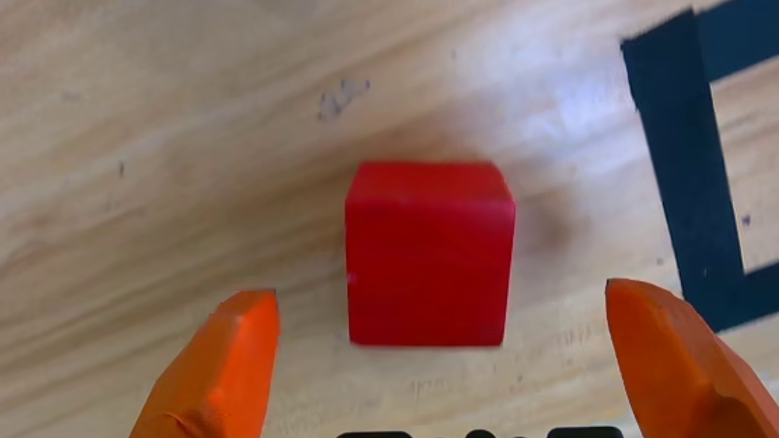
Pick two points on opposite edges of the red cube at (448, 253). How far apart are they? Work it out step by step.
True size ~ 3.9 cm
Edges: (346, 253), (512, 253)
Apparent size = 512 - 346 = 166 px
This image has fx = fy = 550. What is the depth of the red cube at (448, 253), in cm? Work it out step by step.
Distance = focal length * true size / apparent size = 550 * 3.9 / 166 = 12.9 cm
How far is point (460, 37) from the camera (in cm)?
14.9
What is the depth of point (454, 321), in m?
0.139
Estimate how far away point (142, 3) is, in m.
0.147
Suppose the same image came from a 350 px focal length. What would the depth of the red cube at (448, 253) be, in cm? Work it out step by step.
Distance = focal length * true size / apparent size = 350 * 3.9 / 166 = 8.2 cm
